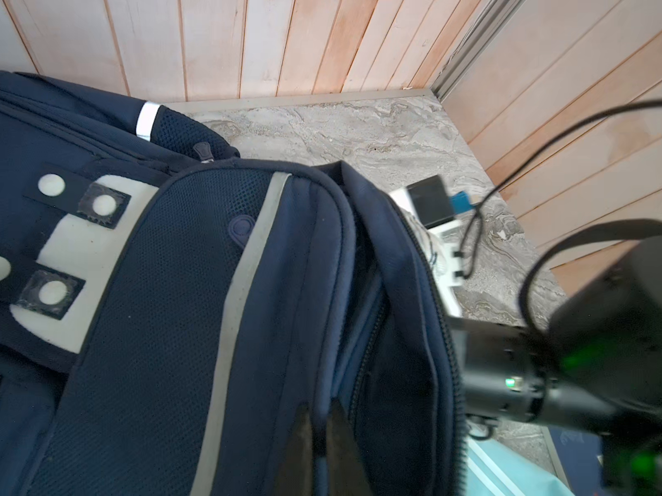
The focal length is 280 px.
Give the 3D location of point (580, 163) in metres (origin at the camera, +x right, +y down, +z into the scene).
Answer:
(0.457, -0.144, 0.535)

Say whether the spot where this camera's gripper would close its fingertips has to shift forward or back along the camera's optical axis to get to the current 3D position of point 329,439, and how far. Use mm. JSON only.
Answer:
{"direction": "back", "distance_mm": 20}

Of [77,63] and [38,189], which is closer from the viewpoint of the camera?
[38,189]

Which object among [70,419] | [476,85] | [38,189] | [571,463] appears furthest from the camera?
[476,85]

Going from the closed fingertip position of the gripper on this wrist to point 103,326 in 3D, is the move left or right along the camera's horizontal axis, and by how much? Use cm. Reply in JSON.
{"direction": "left", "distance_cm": 14.1}

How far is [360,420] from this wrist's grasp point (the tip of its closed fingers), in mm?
23

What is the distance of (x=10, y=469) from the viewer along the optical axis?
0.451 ft

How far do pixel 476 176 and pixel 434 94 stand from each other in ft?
0.766

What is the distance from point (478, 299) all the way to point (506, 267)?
0.105 m

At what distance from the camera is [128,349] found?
0.546 ft

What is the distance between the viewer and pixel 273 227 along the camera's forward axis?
0.470 feet

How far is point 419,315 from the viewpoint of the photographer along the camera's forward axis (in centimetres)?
9.4

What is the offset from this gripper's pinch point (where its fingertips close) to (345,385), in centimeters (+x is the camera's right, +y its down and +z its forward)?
(1.0, -0.7, 0.6)

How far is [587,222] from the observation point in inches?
21.60

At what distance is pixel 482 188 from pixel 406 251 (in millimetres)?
543

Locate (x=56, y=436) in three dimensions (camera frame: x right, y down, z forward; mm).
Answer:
(-159, 102, 150)

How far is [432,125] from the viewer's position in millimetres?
578

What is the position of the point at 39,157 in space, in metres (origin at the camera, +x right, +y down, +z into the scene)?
(-0.248, -0.072, 0.226)

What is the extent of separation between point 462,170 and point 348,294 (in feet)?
1.786

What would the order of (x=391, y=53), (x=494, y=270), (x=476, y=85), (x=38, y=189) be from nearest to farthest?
(x=38, y=189) → (x=494, y=270) → (x=391, y=53) → (x=476, y=85)

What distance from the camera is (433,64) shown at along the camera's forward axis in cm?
60.8

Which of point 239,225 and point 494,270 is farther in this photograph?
point 494,270

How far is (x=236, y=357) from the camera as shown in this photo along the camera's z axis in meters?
0.138

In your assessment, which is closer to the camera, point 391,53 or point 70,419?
point 70,419

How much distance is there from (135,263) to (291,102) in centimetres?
36.0

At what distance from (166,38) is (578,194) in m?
0.708

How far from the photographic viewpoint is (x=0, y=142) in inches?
8.52
